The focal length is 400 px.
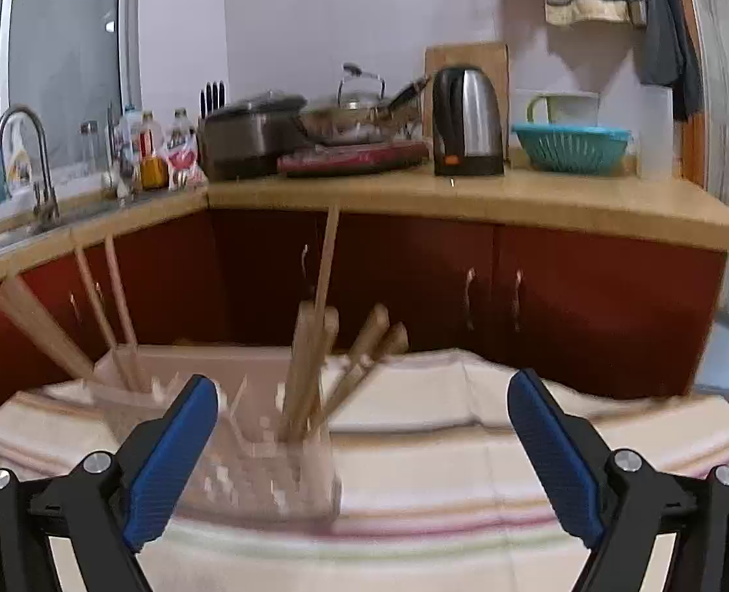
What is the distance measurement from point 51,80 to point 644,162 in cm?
187.1

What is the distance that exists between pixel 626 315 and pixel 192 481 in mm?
594

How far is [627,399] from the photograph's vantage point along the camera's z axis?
0.545 m

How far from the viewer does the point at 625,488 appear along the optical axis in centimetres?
6.4

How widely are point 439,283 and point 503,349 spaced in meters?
0.159

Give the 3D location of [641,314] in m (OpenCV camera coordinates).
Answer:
(0.416, 0.034, 0.494)

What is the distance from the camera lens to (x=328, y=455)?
28.7 centimetres

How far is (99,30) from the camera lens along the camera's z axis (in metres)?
1.064

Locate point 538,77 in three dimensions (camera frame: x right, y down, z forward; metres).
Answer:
(0.477, -0.589, 0.891)

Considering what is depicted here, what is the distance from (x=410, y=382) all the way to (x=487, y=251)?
0.802 feet

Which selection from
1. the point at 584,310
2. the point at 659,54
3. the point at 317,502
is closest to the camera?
the point at 317,502

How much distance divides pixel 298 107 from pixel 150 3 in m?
0.877

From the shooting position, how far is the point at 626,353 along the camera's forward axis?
52.7 centimetres

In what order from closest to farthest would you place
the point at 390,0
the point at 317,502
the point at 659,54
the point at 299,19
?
the point at 317,502
the point at 659,54
the point at 390,0
the point at 299,19

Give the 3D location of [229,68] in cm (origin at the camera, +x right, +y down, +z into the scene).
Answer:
(-59.8, -99.5, 147.6)

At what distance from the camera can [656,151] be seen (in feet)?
2.107

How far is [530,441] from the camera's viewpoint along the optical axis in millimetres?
101

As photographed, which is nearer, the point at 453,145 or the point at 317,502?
the point at 317,502

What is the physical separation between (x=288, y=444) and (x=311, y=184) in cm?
64.4

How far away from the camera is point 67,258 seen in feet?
2.125

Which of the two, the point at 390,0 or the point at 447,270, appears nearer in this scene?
the point at 447,270

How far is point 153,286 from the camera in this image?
845mm

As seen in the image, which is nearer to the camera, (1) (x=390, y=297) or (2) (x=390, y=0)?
(1) (x=390, y=297)
